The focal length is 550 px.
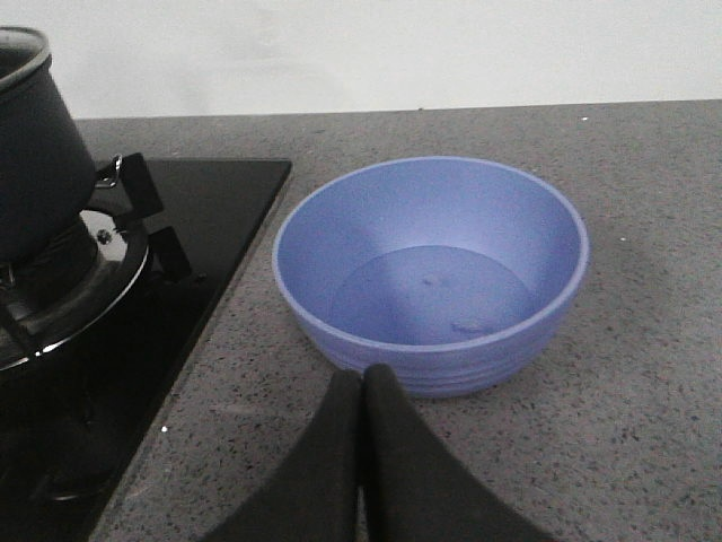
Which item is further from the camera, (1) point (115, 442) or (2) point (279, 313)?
(2) point (279, 313)

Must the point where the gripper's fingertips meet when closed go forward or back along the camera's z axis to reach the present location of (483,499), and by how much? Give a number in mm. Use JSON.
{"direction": "back", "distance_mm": 49}

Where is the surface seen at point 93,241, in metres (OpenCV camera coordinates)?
(-0.188, -0.013, 0.384)

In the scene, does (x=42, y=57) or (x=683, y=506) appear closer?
(x=683, y=506)

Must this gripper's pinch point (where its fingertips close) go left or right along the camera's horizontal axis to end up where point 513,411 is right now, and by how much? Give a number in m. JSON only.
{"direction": "right", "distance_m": 0.071}

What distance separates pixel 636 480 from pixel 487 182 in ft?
0.54

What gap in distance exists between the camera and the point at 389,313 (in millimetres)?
312

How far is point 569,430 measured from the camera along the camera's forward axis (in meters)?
0.26

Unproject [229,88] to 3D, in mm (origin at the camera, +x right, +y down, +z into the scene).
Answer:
(-137, -172, 558)

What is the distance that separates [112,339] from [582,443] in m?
0.26

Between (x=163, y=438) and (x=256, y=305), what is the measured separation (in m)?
0.10

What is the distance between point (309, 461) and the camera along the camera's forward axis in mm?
78

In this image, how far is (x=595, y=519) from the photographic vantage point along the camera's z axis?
8.88 inches

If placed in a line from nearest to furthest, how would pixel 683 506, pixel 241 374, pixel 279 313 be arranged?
pixel 683 506, pixel 241 374, pixel 279 313

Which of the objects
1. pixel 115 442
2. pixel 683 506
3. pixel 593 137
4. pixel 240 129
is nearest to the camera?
pixel 683 506

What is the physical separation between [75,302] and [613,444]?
0.31 meters

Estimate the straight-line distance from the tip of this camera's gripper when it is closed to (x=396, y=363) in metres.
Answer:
0.10

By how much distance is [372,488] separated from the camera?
0.09m

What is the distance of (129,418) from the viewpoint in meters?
0.28

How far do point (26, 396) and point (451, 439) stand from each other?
0.23 metres

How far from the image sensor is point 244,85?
1.814ft

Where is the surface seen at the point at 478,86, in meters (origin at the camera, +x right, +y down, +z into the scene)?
(0.105, -0.160, 0.514)

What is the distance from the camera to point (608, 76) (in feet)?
1.60

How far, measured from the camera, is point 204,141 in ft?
1.76

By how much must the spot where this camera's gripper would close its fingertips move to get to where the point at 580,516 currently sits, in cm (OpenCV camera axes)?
(8.7, 7.3, 11.0)

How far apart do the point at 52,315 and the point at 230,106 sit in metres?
0.31

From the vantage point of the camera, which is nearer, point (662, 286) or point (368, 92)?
point (662, 286)
